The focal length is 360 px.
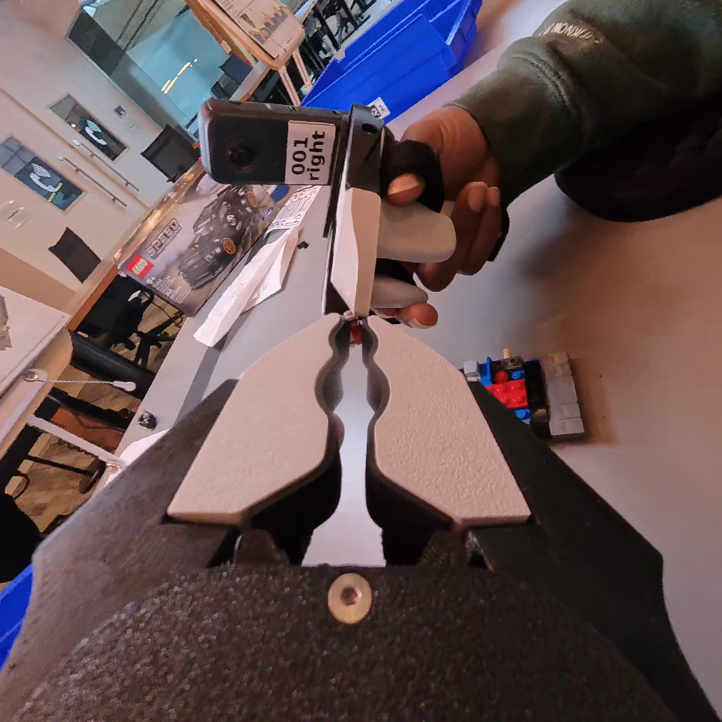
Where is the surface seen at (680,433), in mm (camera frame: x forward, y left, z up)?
(162, -139, -31)

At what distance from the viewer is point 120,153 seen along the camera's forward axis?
188.51 inches

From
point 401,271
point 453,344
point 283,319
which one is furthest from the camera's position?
point 283,319

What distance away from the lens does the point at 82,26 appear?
14.596 ft

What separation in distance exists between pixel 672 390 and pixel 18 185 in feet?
18.726

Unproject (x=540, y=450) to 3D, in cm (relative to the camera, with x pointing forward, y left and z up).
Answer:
(7.7, -3.7, -1.8)

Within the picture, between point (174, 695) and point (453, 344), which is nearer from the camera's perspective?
point (174, 695)

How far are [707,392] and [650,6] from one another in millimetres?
197

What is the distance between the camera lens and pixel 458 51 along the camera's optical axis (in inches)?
20.20

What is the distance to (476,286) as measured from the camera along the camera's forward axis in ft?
0.912

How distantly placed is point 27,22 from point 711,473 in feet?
23.397

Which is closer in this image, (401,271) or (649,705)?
(649,705)

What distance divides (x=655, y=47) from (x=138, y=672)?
0.307 m

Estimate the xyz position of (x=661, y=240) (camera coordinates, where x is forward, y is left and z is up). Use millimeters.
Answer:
(210, -173, 71)

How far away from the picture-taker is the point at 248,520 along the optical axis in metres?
0.063

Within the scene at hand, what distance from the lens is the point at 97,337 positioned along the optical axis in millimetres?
1738

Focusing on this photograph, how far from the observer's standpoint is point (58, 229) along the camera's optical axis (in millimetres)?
4094

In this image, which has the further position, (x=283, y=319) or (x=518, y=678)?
(x=283, y=319)

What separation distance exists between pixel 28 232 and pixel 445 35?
16.593ft

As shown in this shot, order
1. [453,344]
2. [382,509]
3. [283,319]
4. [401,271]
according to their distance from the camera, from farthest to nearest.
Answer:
[283,319], [453,344], [401,271], [382,509]

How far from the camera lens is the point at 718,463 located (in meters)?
0.150

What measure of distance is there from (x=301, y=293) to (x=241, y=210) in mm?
295

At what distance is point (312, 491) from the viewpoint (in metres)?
0.069
